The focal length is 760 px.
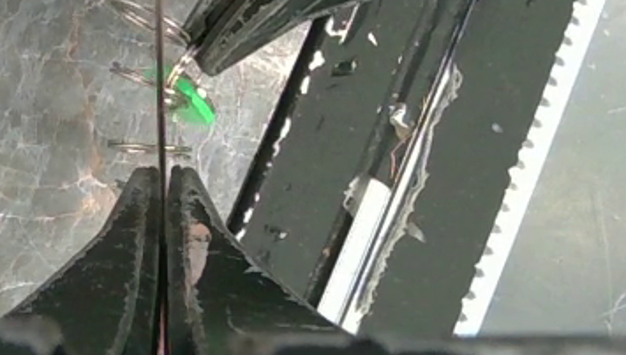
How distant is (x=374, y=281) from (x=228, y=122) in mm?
98

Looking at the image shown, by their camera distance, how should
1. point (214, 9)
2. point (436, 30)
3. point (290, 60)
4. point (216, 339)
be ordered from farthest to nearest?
point (436, 30), point (290, 60), point (214, 9), point (216, 339)

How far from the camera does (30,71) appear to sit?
29.2 centimetres

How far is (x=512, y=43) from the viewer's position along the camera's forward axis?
377 millimetres

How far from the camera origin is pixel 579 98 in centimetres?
39.4

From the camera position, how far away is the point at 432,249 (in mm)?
369

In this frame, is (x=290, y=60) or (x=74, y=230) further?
(x=290, y=60)

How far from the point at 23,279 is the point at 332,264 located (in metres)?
0.134

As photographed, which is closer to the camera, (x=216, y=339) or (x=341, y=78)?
(x=216, y=339)

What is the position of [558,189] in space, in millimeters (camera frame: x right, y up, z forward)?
(114, -4, 393)

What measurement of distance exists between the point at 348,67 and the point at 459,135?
6.3 cm

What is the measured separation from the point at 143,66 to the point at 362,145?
0.105 metres

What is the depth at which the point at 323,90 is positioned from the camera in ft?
1.127

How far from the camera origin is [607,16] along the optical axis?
39.7 cm

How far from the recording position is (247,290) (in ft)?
0.294

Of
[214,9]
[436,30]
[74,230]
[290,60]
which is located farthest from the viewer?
[436,30]

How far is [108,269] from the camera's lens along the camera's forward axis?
93mm

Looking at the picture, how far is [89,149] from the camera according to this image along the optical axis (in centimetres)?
30.5

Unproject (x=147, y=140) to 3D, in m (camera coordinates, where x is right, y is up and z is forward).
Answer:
(-0.070, 0.015, 0.315)

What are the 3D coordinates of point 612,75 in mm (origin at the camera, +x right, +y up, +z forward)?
(144, 52, 401)

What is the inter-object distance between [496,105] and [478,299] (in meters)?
0.091

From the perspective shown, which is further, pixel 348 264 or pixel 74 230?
pixel 348 264
